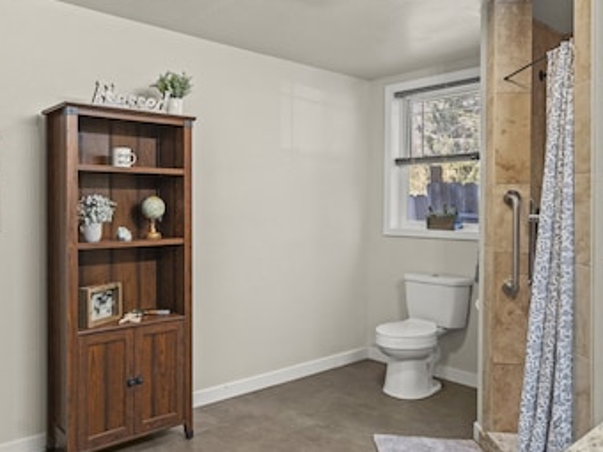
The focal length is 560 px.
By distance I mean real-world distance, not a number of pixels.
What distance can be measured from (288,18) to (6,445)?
279cm

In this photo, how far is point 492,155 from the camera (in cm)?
316

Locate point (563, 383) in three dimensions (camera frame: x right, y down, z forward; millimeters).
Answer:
(1014, 620, 2492)

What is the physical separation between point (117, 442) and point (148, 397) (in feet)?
0.87

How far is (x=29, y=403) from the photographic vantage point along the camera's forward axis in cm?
280

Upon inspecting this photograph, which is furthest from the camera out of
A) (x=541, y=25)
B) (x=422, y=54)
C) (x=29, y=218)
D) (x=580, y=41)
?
(x=422, y=54)

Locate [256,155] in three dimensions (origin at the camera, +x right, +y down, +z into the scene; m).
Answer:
(-0.33, -0.51, 3.98)

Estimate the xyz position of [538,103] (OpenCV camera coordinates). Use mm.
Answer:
(1256, -675, 3291)

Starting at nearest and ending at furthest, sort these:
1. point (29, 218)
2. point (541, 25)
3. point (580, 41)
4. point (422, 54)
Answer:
point (580, 41) < point (29, 218) < point (541, 25) < point (422, 54)

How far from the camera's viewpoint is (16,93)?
8.73ft

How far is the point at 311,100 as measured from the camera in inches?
173

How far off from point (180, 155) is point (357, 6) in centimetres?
128

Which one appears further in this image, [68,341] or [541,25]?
[541,25]

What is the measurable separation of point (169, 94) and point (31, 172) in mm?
890

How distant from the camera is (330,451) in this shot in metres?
3.15

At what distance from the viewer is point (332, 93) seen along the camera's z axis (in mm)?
4592

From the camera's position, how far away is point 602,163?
218 cm

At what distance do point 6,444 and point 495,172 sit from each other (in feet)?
9.49

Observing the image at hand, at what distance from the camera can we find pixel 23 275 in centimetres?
274

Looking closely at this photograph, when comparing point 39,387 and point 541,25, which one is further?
point 541,25

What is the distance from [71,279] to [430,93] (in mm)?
3200

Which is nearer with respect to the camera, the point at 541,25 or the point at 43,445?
the point at 43,445

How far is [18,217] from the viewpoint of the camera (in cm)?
271
